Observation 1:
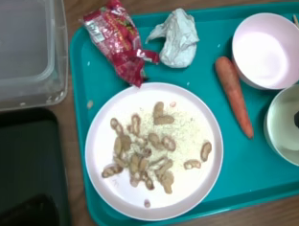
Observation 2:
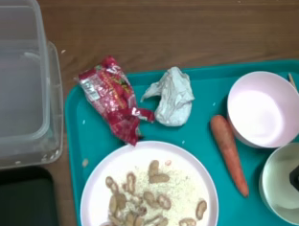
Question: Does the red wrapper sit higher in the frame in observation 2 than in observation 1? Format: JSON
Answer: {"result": "no"}

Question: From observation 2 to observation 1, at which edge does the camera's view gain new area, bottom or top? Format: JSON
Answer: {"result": "bottom"}

